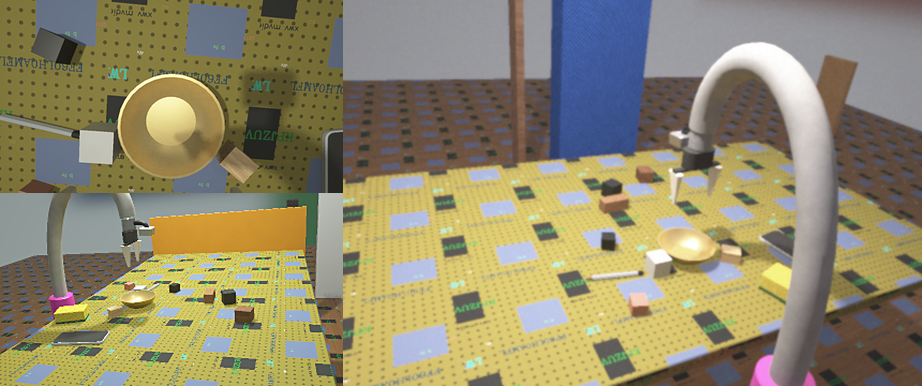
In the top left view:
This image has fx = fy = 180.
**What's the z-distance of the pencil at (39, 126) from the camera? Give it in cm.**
22.7 centimeters from the camera.

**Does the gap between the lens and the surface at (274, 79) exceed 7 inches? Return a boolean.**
True

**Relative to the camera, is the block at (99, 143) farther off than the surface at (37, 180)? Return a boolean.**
False

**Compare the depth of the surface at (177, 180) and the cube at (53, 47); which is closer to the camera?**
the cube at (53, 47)

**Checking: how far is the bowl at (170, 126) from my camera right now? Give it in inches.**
It's 9.3 inches away.

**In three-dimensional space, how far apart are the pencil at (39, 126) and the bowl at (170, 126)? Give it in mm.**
Just about 170 millimeters.

